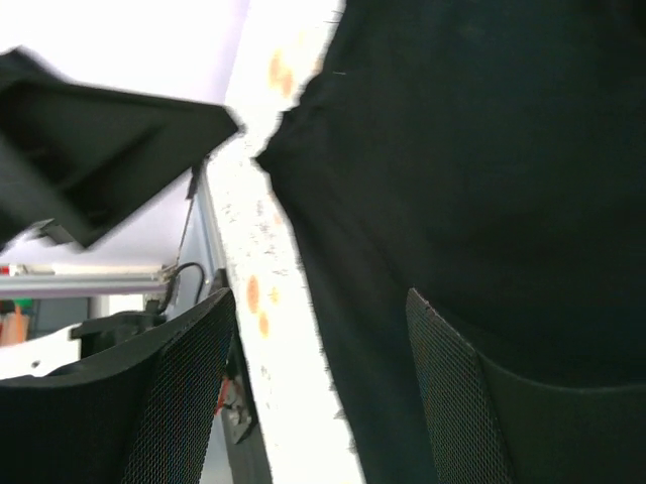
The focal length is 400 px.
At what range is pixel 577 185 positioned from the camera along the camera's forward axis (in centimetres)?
12.6

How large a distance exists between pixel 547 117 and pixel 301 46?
232 mm

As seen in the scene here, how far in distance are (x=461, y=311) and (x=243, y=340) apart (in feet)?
0.984

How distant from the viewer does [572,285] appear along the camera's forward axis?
0.127m

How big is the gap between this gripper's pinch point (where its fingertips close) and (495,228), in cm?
7.3

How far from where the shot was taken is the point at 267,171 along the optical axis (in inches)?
13.80

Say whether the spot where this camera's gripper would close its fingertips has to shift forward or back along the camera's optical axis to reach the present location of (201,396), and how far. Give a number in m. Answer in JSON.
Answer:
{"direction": "back", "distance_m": 0.042}

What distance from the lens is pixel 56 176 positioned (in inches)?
6.22

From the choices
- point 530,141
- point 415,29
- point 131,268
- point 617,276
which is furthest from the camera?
point 131,268

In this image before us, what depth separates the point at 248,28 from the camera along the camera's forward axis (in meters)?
0.434

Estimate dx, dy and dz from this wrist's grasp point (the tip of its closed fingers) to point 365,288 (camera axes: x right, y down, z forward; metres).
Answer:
(0.025, 0.005, 0.076)

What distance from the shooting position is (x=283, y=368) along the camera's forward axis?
0.329 meters

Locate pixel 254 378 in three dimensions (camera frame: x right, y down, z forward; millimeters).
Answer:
(-67, 129, 387)

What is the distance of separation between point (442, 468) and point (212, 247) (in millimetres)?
474

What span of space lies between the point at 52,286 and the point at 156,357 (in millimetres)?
773

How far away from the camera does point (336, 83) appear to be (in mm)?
259

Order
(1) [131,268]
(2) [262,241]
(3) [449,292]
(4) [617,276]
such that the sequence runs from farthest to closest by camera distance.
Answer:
(1) [131,268] > (2) [262,241] > (3) [449,292] > (4) [617,276]

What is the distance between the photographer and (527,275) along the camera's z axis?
0.462 ft

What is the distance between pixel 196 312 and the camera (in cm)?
11.6

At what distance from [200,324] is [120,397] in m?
0.042

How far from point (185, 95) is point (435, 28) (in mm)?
436

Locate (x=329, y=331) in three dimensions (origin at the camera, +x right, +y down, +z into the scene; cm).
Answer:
(0.4, 5.5, 25.9)

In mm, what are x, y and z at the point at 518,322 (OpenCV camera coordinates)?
(71, 28, 143)

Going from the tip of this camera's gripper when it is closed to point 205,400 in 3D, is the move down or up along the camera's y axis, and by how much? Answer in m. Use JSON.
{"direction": "down", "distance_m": 0.024}

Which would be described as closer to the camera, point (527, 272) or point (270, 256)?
point (527, 272)

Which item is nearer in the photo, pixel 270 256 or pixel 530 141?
pixel 530 141

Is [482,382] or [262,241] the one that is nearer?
[482,382]
